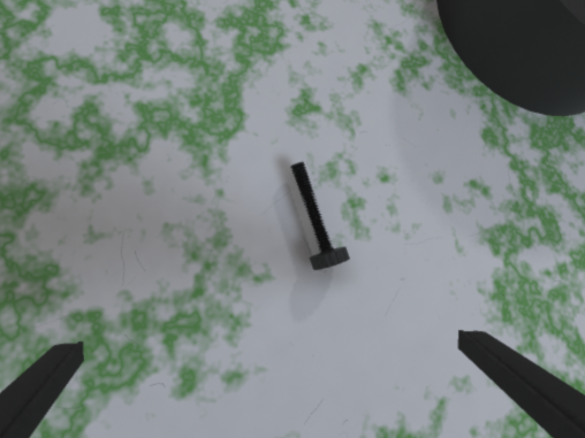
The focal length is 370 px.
Determine the displacement, expressed in the gripper frame, that brings the fingertips to the roll of tape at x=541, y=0. Use a full sentence. -> The gripper-frame move from the fingertips to the roll of tape is 10.7 centimetres right, 11.2 centimetres up and 4.1 centimetres forward.
Follow the gripper's pointing line: does it get within 2 centimetres of the spot at x=167, y=322? Reply YES or NO. -> NO
Tell me whether the spot at x=91, y=59 or the spot at x=191, y=200 is closer to the end effector's fingertips. Use a full sentence. -> If you compare the spot at x=91, y=59 and the spot at x=191, y=200, the one nearest the gripper jaws is the spot at x=191, y=200.
If the gripper moves 1.7 centimetres in the direction it points, is it still short of the bolt, or not? Reply YES or NO. -> YES
